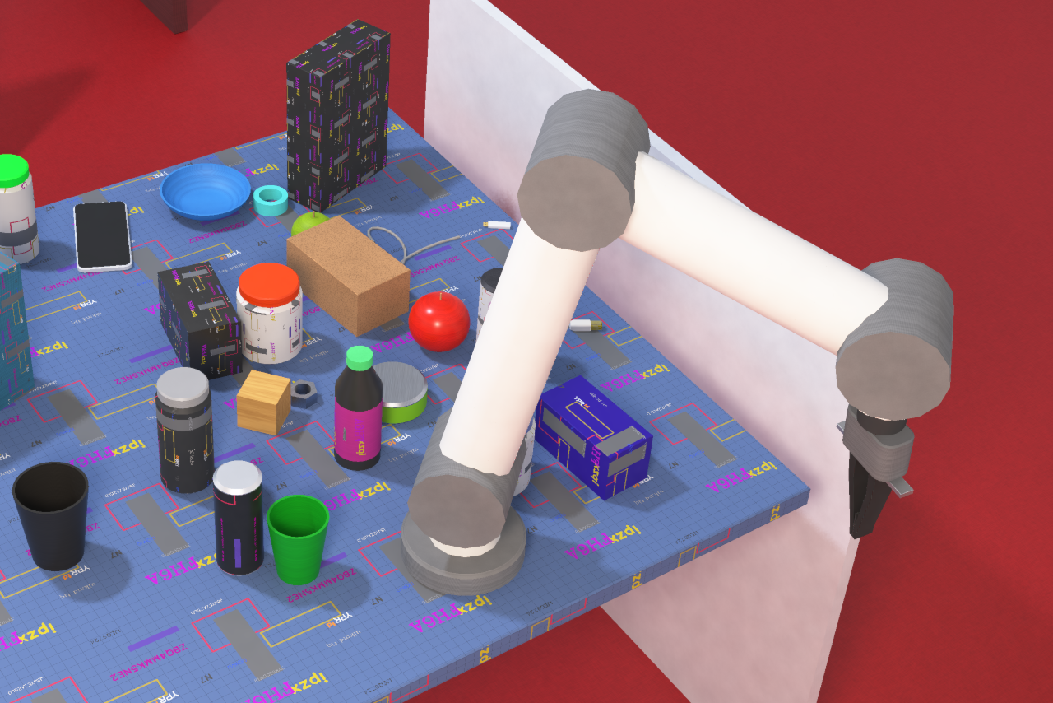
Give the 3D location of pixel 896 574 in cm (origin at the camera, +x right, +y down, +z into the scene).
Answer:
(60.6, 36.6, 314.1)

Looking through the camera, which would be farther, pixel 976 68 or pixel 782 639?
pixel 976 68

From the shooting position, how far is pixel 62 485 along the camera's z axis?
6.964 feet

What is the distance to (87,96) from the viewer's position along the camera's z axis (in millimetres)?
4038

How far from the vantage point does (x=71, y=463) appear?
2254 mm

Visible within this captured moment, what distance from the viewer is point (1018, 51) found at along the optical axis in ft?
14.665

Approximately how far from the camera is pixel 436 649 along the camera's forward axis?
6.814ft

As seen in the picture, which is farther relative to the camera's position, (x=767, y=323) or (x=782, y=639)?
(x=782, y=639)

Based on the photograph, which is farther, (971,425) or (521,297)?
(971,425)

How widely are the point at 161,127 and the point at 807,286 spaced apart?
242.4 cm

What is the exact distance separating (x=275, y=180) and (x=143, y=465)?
60.1 centimetres

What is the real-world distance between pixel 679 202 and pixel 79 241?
42.00 inches

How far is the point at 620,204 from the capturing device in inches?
69.82

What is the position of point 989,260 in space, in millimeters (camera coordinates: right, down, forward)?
(925, -182, 3829)

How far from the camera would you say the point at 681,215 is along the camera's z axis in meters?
1.797

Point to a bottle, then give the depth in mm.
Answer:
(358,412), 2219 mm

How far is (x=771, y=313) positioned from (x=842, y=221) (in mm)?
2114

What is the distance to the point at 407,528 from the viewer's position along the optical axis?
2164 mm
